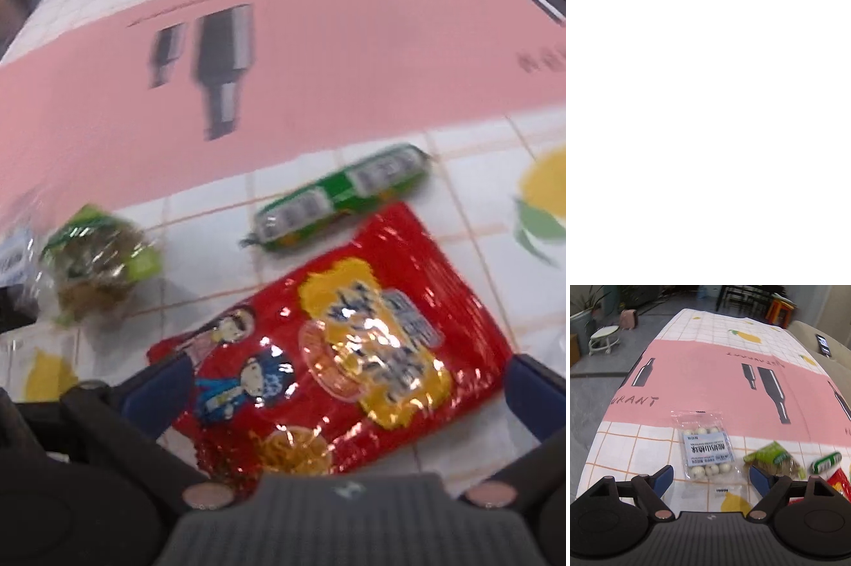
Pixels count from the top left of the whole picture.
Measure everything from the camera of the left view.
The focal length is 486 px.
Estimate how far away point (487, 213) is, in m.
0.22
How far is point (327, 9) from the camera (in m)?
0.34
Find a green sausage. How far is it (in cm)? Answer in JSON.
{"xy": [341, 199], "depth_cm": 20.5}
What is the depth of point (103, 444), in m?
0.07
